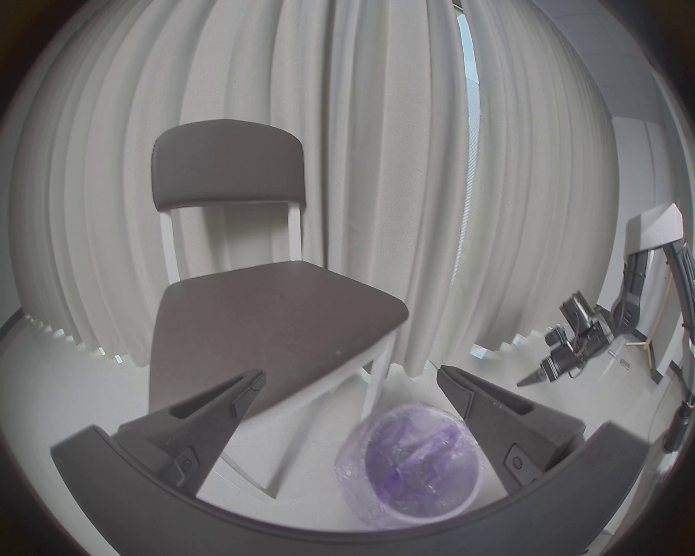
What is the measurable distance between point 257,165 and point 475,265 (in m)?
0.679

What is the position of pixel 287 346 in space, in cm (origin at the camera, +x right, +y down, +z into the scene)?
(-6.4, 7.4, 19.5)

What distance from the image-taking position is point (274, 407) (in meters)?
0.153

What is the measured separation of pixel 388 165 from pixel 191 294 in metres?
0.553

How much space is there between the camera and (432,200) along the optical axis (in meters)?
0.481

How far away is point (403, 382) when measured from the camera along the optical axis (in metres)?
0.668

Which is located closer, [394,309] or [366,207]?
[394,309]

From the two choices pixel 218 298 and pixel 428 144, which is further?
pixel 428 144

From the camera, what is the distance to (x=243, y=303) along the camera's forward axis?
0.270 metres

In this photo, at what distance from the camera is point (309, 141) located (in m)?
0.402

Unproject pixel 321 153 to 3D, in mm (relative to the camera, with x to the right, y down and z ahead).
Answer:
(-63, -319, 420)

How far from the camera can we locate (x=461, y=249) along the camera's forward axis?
572 millimetres

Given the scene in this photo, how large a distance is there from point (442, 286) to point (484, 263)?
15.7 cm

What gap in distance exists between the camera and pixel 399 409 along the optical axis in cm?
32.4

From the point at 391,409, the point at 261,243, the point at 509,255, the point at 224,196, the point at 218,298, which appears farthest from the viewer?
the point at 509,255

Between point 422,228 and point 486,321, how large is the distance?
2.088ft

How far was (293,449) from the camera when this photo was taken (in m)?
0.394

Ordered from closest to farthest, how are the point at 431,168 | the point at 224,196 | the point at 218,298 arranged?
the point at 218,298, the point at 224,196, the point at 431,168

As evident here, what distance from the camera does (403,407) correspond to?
0.329 meters

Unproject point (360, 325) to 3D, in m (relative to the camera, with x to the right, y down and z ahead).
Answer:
(0.020, 0.063, 0.249)

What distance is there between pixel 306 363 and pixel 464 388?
0.504 feet

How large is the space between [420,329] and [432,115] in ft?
2.183

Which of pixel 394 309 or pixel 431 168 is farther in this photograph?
pixel 431 168
